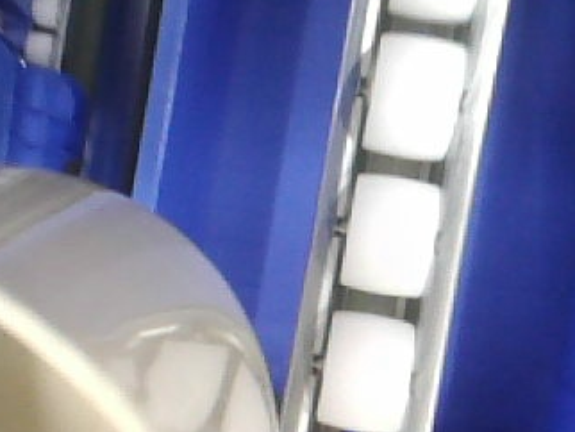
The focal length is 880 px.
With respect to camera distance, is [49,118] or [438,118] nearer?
[438,118]

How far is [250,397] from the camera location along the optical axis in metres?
0.12

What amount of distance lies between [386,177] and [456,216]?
0.068 feet

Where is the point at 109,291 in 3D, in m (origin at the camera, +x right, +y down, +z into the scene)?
(-0.019, 0.008, 0.096)

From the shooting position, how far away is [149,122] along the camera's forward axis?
1.973 ft

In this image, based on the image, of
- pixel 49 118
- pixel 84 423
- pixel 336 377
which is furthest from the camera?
pixel 49 118

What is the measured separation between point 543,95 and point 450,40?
1.701 ft

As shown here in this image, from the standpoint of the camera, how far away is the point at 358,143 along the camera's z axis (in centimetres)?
24.1

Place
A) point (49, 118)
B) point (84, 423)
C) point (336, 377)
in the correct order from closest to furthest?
point (84, 423), point (336, 377), point (49, 118)

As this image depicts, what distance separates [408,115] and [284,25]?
537mm

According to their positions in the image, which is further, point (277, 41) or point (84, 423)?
point (277, 41)

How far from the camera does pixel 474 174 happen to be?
0.24 meters

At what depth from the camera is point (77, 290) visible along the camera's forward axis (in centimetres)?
9.1

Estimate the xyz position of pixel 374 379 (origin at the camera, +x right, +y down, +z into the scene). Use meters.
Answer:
(0.022, 0.042, 0.225)

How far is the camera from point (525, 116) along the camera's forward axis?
726 millimetres

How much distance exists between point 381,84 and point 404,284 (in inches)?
2.10

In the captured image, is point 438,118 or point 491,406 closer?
point 438,118

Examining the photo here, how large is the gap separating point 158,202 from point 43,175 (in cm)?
47.5

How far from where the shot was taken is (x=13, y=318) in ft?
0.26

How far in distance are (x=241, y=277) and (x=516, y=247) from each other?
224mm

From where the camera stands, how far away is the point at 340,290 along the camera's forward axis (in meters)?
0.23

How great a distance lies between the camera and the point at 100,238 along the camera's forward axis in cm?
11.0

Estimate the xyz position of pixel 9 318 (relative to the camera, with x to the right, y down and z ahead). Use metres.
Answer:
(-0.025, 0.009, 0.078)
